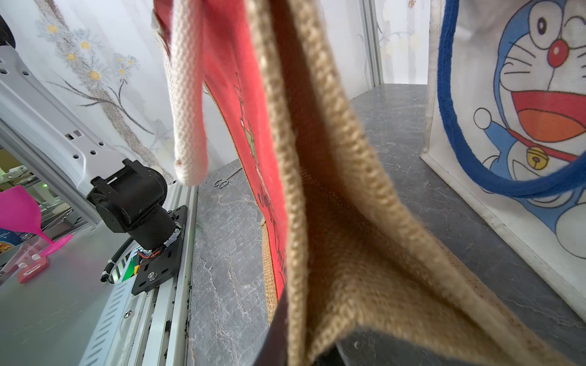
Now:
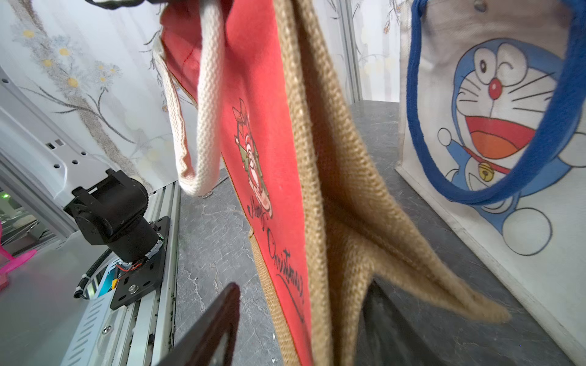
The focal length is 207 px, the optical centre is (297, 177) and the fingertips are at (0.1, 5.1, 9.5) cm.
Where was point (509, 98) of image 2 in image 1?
[578, 64]
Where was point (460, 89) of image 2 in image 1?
[506, 59]
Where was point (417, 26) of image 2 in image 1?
out of view
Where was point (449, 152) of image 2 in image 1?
[487, 137]
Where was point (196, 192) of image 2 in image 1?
[186, 181]
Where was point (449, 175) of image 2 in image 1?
[487, 163]
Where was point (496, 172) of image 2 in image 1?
[552, 158]
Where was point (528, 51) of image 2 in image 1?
out of view
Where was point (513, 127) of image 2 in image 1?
[580, 100]
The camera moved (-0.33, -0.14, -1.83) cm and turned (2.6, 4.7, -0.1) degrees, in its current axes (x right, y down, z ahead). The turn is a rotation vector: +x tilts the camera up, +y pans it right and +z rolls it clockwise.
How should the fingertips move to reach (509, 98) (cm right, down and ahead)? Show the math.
Same point in image 1: (578, 64)
Lens distortion: small
Corrected for the turn = (578, 64) rotated by (-2.6, -4.7, 0.1) degrees = (529, 86)
Disparity in x = 529 - 509 = 20 px
Pixels from centre = 529 - 297 = 232 px
Depth = (focal length × move right - pixels from centre × move ahead) / disparity = (207 × (-0.33) - 232 × (-1.83)) / 20 = (-68.31 - (-424.56)) / 20 = 356.25 / 20 = 17.8 cm
Right of the camera ≈ 18.3 cm
Down from the camera ≈ -6.4 cm
Offset = (right, down, depth) - fingertips = (18.3, -6.4, 17.8) - (0.1, 5.1, 9.5) = (18.2, -11.5, 8.3) cm
Between the fingers? no
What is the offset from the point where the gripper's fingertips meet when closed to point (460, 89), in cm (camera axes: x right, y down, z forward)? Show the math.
Same point in image 1: (506, 59)
Lens distortion: small, but non-square pixels can throw off triangulation
Depth ≈ 21.8 cm
Right of the camera ≈ 17.2 cm
Down from the camera ≈ -8.7 cm
Offset = (right, down, depth) - fingertips = (17.2, -8.7, 21.8) - (0.1, 5.1, 9.5) = (17.1, -13.8, 12.3) cm
Between the fingers? no
